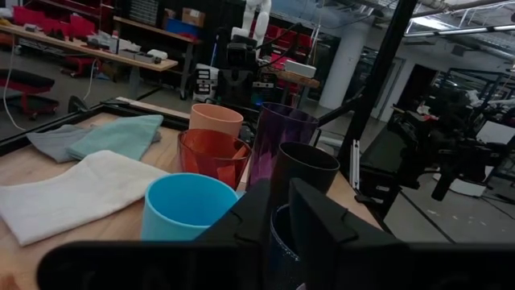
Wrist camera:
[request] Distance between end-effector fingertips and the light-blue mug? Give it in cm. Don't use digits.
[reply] nineteen centimetres
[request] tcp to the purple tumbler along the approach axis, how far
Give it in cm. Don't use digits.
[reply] twenty-six centimetres
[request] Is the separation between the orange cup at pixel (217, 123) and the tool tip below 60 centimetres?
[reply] yes
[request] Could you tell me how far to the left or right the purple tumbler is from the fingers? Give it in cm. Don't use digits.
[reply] right: three centimetres
